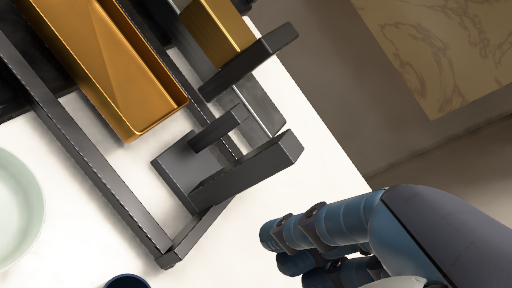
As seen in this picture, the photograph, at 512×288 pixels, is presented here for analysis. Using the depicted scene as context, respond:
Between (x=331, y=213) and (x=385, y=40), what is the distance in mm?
2069

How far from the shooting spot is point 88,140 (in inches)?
23.61

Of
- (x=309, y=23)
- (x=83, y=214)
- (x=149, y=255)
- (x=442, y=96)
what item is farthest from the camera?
(x=309, y=23)

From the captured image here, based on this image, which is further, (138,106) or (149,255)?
(138,106)

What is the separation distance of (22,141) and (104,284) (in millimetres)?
233

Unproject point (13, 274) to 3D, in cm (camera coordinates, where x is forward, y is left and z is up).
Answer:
(48.9, 28.0, -15.1)

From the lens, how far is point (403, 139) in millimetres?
2712

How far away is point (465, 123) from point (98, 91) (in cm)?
240.5

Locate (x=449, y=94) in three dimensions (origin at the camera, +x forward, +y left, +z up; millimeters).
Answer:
(2037, -931, 238)

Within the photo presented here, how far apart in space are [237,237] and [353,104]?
6.974 feet

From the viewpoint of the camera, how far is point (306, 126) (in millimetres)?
1140

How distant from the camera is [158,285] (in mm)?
615

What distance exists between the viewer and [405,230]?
3.74 inches

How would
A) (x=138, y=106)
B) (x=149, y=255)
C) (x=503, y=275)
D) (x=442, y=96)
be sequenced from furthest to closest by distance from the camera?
(x=442, y=96), (x=138, y=106), (x=149, y=255), (x=503, y=275)

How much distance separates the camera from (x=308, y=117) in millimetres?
1170

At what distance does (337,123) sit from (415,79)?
0.83 metres

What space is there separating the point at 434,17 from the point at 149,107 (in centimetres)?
164.4

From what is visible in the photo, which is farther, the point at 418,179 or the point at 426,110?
the point at 418,179

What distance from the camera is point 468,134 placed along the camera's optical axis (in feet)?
8.22

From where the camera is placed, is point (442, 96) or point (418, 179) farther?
point (418, 179)

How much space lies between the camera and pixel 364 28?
251.0cm

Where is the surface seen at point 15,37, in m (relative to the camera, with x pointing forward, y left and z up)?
(0.637, 0.362, 0.160)

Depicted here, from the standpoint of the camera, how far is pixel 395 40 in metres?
2.03
